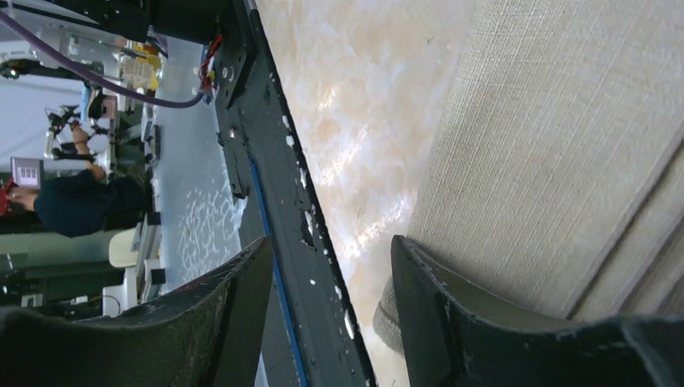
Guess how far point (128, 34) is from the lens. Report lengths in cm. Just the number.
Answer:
30.4
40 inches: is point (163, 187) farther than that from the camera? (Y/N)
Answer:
N
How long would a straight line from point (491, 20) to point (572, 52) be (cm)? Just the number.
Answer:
3.1
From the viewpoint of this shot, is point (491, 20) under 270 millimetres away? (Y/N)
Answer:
Y
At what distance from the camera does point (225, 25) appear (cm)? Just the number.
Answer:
33.1
